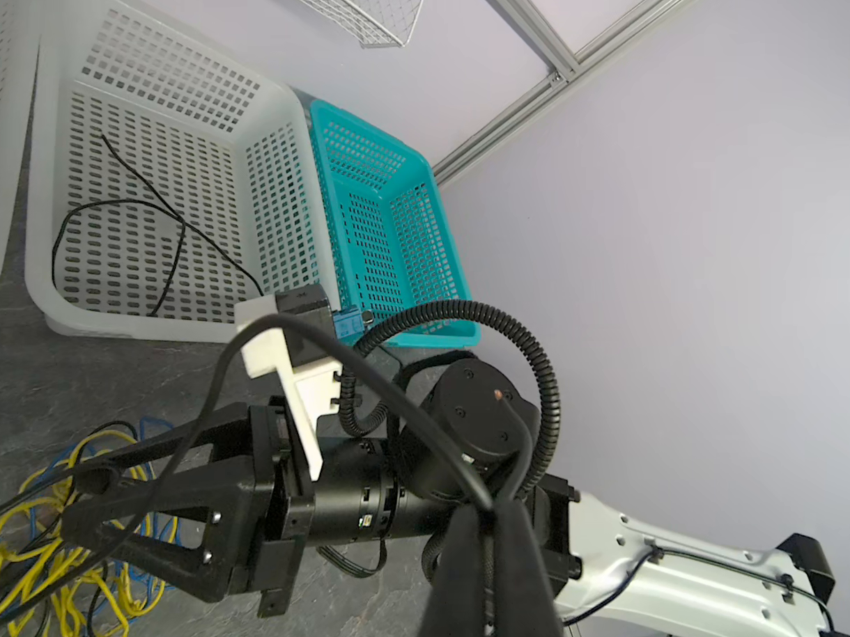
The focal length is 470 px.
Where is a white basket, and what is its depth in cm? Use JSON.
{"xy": [142, 83], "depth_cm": 53.8}
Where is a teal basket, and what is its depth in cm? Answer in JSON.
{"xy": [398, 266], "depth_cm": 82.8}
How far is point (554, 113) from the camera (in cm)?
91.5
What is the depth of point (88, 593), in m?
0.350
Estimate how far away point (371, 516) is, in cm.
27.8
